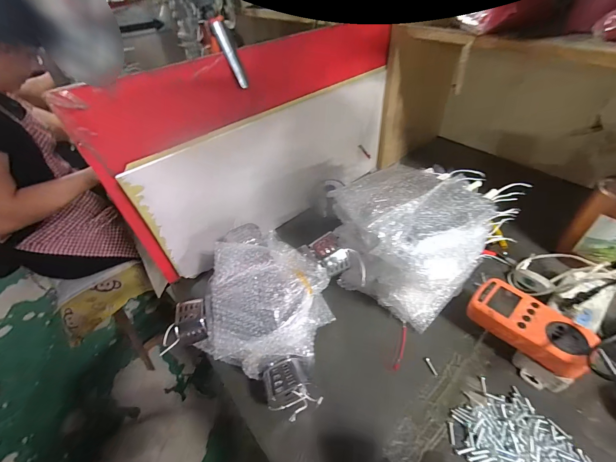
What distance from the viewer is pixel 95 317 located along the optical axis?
0.814 meters

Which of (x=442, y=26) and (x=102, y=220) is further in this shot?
(x=102, y=220)

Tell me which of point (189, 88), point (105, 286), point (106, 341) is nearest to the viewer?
point (189, 88)

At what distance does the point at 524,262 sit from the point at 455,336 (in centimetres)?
19.2

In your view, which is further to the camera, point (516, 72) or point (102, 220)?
point (102, 220)

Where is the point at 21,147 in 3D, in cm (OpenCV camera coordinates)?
(-86.9, -25.4, 87.3)

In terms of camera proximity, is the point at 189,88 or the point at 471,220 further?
the point at 189,88

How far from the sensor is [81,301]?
0.835 metres

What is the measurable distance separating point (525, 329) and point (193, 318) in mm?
423

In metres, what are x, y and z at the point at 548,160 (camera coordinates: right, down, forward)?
(0.558, -0.163, 0.668)

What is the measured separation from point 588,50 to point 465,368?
0.442 metres

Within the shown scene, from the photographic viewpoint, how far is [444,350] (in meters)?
0.405

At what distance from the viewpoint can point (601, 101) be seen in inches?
21.78

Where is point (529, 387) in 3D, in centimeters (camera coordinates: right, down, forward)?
(27.7, 19.6, 35.9)

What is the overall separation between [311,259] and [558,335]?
30.7 cm

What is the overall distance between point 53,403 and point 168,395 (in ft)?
1.570

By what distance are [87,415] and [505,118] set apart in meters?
1.702

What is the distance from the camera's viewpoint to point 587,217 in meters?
0.450

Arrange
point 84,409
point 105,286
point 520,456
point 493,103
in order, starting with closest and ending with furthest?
1. point 520,456
2. point 493,103
3. point 105,286
4. point 84,409

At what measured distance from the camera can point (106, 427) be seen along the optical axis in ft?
3.491

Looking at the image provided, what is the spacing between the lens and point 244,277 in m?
0.385

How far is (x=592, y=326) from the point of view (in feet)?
1.275

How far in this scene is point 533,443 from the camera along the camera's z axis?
0.314m
